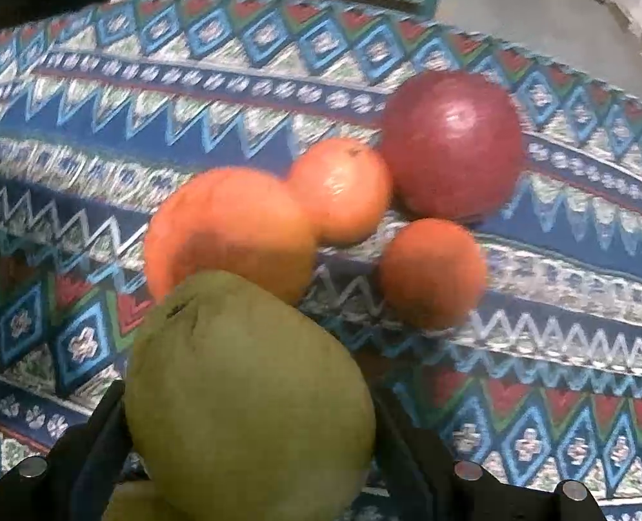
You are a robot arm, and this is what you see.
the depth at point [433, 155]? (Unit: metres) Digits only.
0.146
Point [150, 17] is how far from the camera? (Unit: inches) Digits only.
8.7
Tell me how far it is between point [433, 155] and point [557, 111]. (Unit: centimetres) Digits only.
14.6
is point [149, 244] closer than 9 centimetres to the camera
No
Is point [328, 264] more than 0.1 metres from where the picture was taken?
Yes
